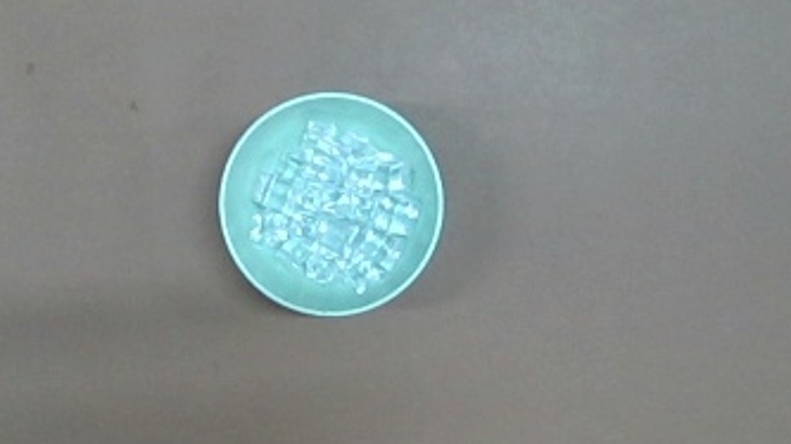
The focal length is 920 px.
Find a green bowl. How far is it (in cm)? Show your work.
Location: (279, 131)
Endpoints: (219, 204), (443, 204)
Size in pixels = 443 - 219 = 224 px
Actual size ~ 13.6 cm
Depth = focal length * actual size / size in pixels = 920 * 13.6 / 224 = 55.9 cm
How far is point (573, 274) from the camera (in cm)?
60.8
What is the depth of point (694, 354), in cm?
61.4
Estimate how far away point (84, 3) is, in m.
0.590
